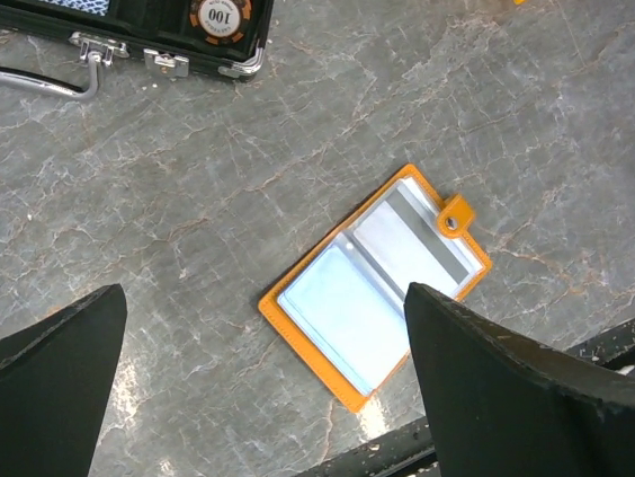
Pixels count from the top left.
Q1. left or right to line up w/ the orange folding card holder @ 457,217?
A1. Right, I think.

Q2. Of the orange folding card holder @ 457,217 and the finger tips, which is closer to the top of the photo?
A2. The orange folding card holder @ 457,217 is closer to the top edge than the finger tips.

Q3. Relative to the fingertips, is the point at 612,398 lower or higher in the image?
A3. In the image, the point at 612,398 appears lower than the fingertips.

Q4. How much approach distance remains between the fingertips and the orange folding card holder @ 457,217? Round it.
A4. Roughly 6 inches.

